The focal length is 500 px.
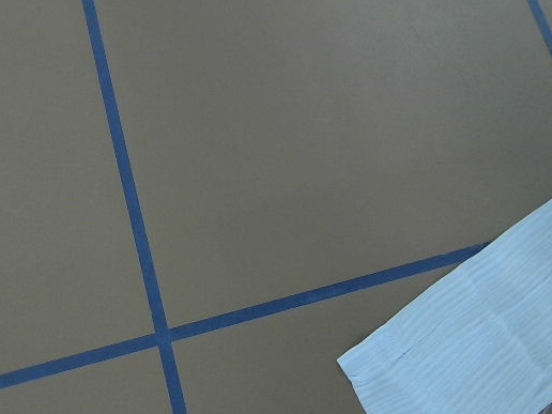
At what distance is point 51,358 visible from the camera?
0.36 meters

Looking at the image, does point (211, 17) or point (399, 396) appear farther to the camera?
point (211, 17)

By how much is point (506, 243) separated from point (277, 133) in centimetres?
20.9

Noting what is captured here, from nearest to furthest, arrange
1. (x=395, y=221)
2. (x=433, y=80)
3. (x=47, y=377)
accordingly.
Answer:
(x=47, y=377)
(x=395, y=221)
(x=433, y=80)

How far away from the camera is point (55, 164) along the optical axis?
39.0 centimetres

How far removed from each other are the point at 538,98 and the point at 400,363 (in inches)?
10.37

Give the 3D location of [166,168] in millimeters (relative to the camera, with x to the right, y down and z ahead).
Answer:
(-89, -31, 400)

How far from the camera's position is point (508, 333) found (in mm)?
400

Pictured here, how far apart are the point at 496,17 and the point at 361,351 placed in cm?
32.6

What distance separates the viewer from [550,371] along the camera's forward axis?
1.304 feet

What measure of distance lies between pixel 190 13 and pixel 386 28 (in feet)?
0.57

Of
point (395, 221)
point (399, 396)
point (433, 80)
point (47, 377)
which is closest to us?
point (47, 377)

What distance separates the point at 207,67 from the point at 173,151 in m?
0.08

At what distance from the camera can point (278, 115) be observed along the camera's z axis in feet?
1.38

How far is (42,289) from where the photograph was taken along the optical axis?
36.8cm

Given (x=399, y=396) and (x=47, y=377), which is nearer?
(x=47, y=377)

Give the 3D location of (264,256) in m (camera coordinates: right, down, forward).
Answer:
(-0.009, 0.039, 0.393)

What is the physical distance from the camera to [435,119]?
436mm

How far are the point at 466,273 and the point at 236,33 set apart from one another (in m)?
0.28

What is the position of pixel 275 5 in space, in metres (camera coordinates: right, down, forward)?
(-0.001, -0.179, 0.444)

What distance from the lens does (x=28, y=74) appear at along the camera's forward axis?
0.40 m

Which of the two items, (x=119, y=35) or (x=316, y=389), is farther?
(x=119, y=35)

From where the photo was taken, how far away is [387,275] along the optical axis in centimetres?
40.2
